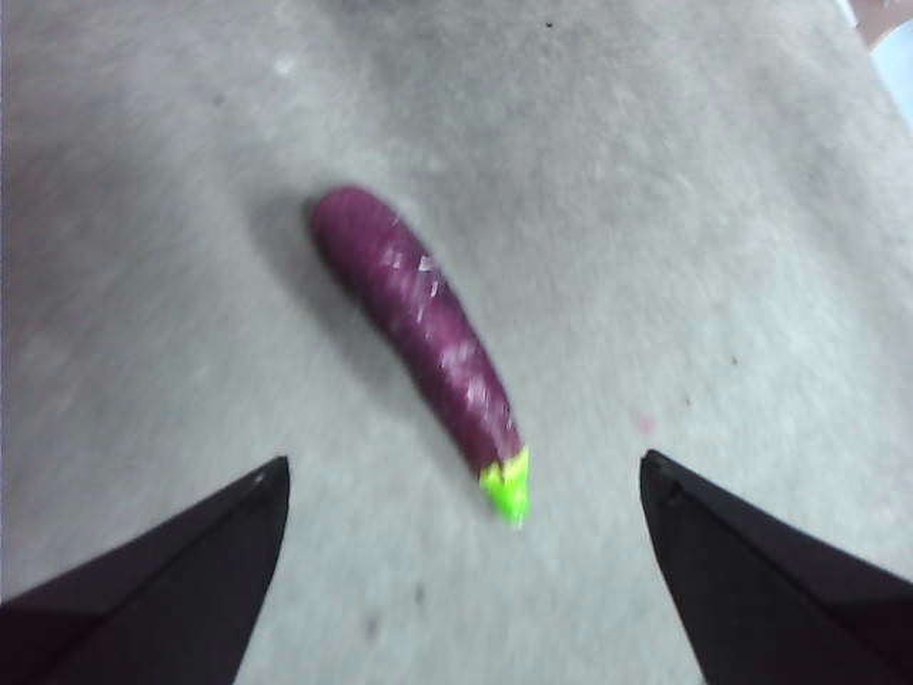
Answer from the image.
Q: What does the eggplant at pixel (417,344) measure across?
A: Approximately 3.5 centimetres.
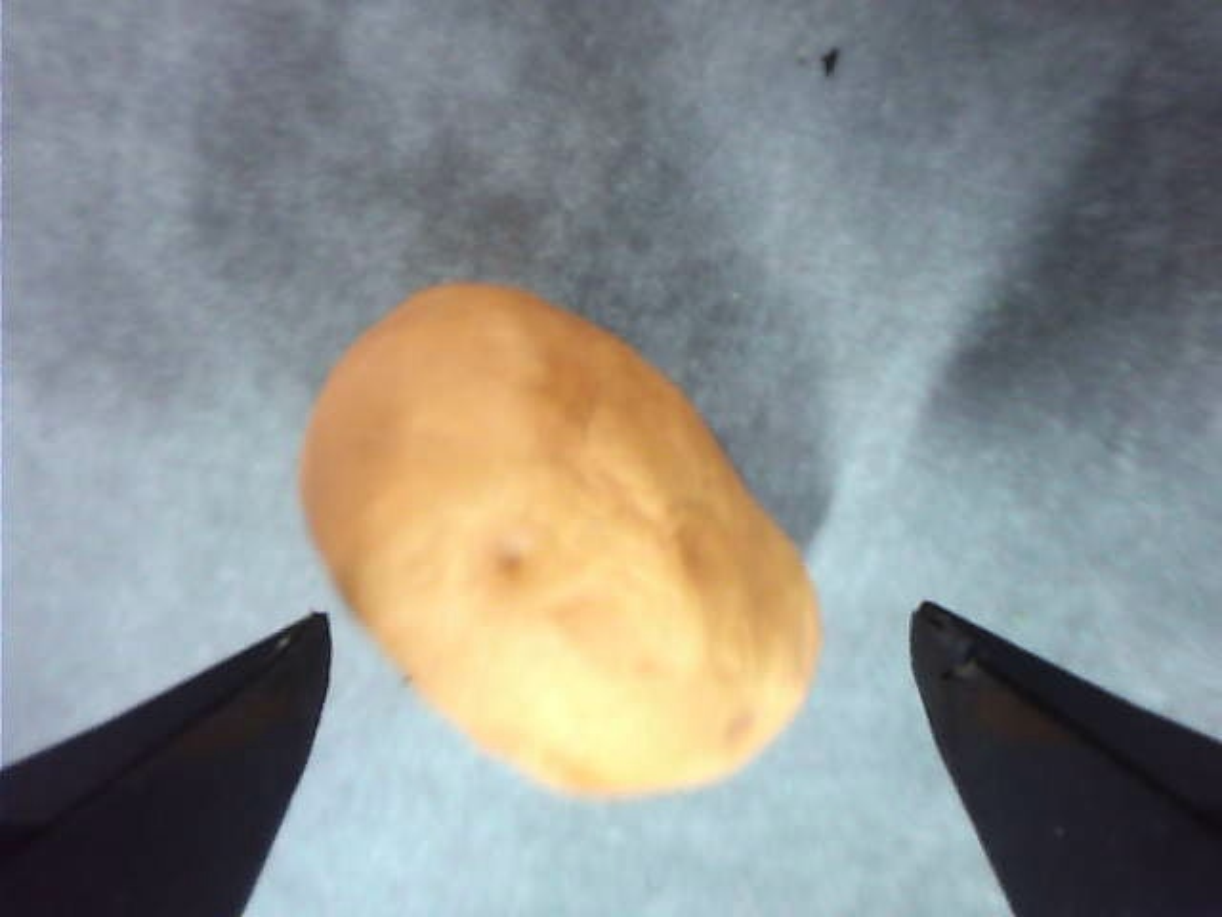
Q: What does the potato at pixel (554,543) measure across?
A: Approximately 5.7 centimetres.
